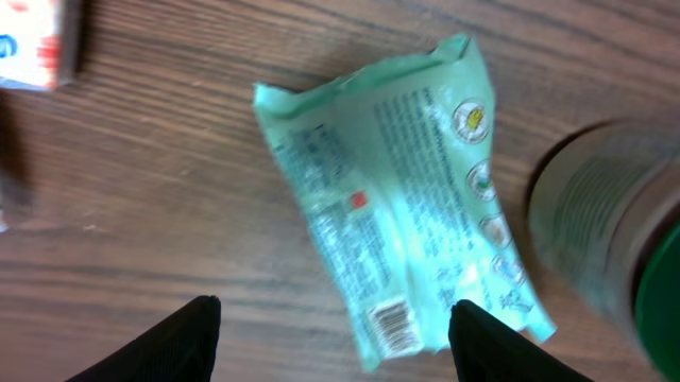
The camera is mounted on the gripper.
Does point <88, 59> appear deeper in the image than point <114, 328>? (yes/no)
no
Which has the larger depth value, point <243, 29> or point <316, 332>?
point <316, 332>
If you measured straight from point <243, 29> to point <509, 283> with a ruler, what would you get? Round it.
14 cm
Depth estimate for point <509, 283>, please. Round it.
12 cm
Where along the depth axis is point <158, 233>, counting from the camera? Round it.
16 cm
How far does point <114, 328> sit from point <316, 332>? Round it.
10 cm
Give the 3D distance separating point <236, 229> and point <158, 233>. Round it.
4 cm
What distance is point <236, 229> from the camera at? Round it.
15 cm
